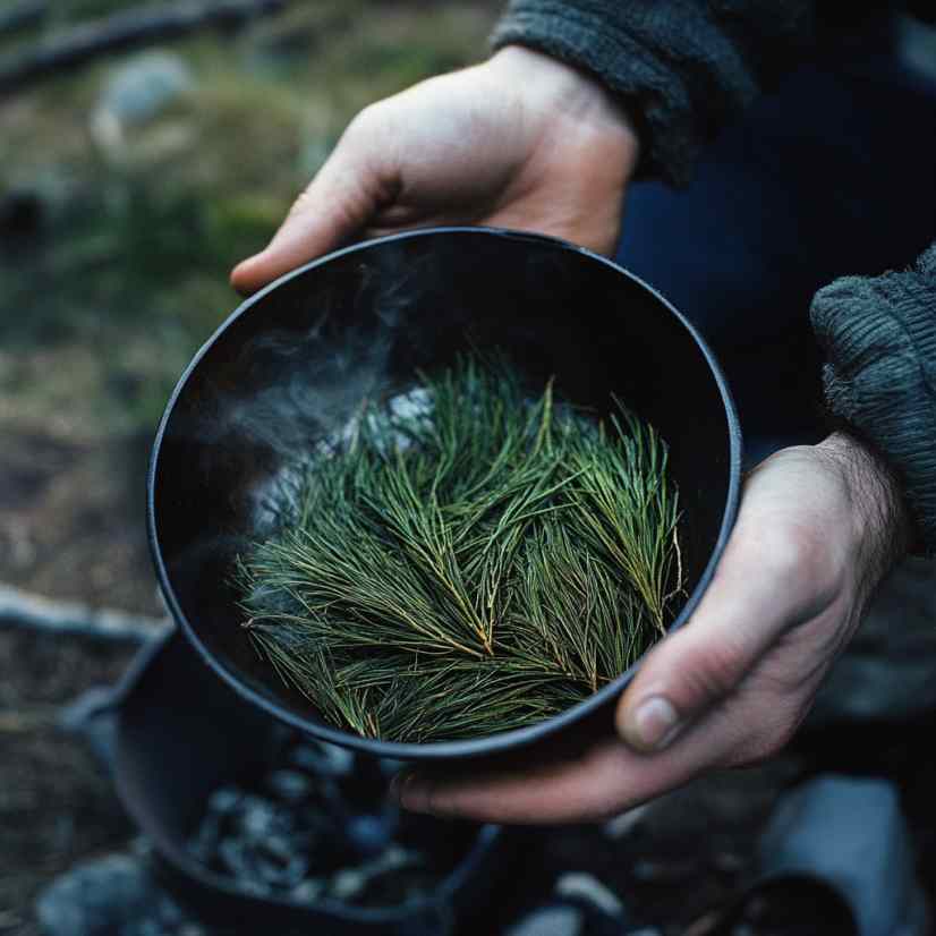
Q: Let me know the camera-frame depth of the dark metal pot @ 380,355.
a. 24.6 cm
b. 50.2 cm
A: b
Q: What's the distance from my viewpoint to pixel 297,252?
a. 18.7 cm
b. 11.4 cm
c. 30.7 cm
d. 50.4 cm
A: d
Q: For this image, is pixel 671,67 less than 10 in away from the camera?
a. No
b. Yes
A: a
